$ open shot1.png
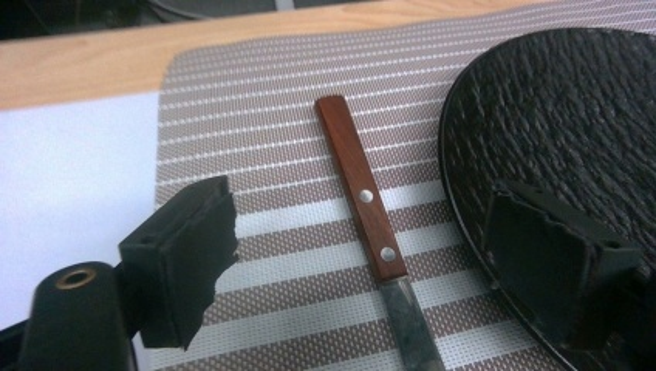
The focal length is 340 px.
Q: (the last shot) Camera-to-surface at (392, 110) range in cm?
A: 19
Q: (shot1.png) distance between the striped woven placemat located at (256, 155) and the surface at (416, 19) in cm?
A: 18
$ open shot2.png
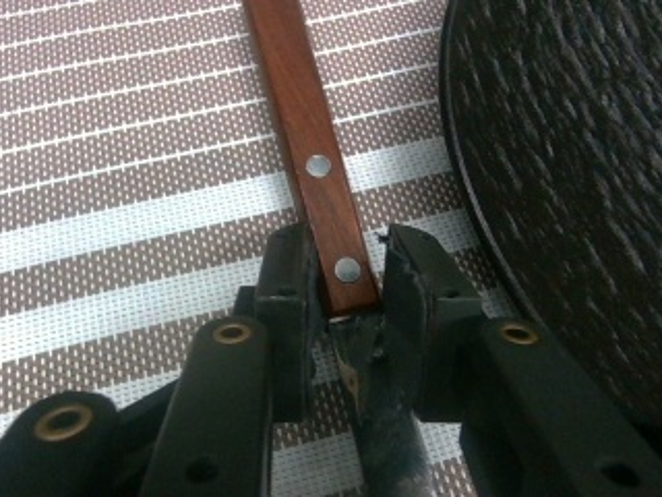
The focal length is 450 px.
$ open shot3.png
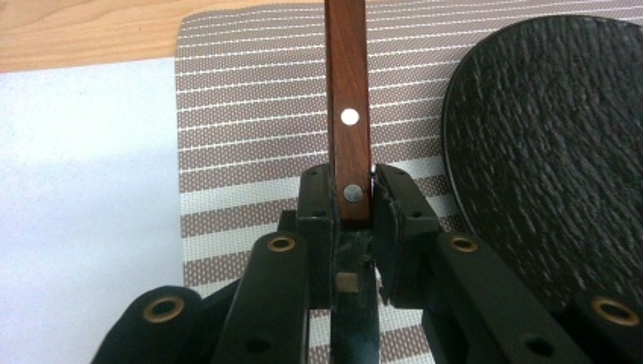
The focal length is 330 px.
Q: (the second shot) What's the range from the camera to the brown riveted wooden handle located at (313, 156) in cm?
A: 10
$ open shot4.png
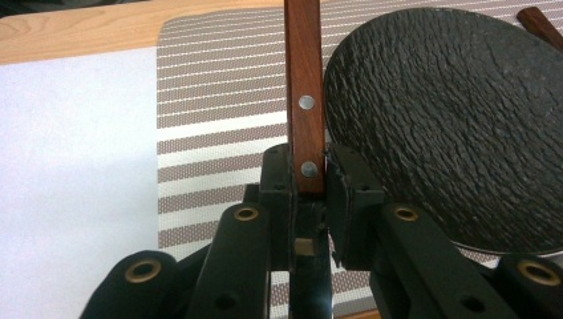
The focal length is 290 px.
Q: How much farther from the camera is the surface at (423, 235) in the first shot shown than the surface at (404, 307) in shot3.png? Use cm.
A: 7
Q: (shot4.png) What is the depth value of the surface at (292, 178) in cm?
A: 9
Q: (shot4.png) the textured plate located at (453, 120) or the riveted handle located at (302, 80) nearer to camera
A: riveted handle
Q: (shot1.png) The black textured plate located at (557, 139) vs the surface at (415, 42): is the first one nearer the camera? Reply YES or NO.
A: YES.
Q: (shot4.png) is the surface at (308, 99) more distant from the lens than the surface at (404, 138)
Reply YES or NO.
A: NO.
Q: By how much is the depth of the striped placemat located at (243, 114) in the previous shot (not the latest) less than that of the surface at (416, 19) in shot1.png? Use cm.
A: 8
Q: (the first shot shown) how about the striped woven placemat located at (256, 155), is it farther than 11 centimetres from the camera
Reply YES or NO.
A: YES.
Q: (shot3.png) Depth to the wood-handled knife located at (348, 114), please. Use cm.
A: 10
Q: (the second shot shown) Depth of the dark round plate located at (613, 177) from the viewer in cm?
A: 11
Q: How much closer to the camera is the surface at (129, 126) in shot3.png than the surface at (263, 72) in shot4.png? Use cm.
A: 7
